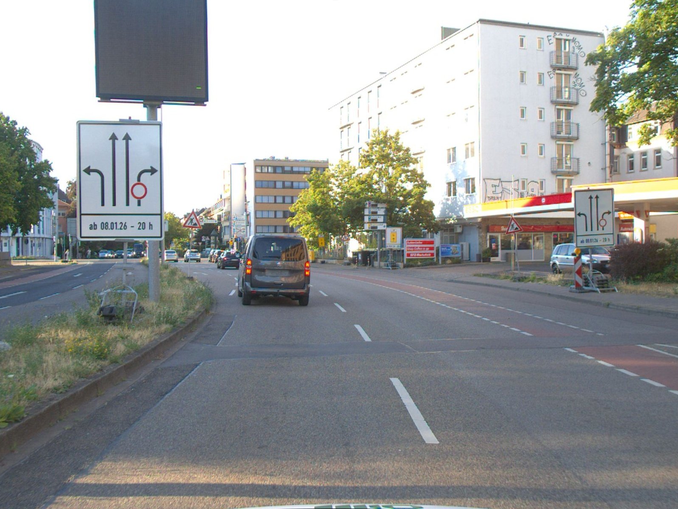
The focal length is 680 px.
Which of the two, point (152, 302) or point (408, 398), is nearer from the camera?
point (408, 398)

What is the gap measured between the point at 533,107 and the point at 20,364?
5389cm

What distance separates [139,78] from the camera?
15.3 metres

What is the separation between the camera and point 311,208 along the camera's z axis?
69.8 m

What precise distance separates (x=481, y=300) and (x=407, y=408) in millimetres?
14895

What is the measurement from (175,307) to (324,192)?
55.5 meters

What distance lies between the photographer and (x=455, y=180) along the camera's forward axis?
190ft

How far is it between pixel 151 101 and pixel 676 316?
13398 millimetres

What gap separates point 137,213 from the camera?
12.1 m

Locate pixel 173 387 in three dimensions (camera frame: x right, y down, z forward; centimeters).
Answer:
(-182, 140, 752)

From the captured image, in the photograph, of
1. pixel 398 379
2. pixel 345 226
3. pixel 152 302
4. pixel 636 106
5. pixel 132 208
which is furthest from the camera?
pixel 345 226

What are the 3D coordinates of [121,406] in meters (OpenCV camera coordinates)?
(-2.10, 1.40, 6.59)

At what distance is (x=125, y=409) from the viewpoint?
6.51 meters

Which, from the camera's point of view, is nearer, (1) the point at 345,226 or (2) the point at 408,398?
(2) the point at 408,398

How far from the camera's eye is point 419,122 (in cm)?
6395

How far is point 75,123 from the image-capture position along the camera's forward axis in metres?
11.8

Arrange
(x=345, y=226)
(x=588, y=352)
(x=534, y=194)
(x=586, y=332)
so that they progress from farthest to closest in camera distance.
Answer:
1. (x=345, y=226)
2. (x=534, y=194)
3. (x=586, y=332)
4. (x=588, y=352)

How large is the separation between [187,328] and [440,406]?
6.48 metres

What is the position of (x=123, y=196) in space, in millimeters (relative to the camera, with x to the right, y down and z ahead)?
(-3827, -989, 12102)

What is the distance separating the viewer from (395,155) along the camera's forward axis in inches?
2223

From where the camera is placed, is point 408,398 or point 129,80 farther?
point 129,80

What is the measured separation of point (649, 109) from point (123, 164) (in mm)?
17043

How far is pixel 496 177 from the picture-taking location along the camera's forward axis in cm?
5490
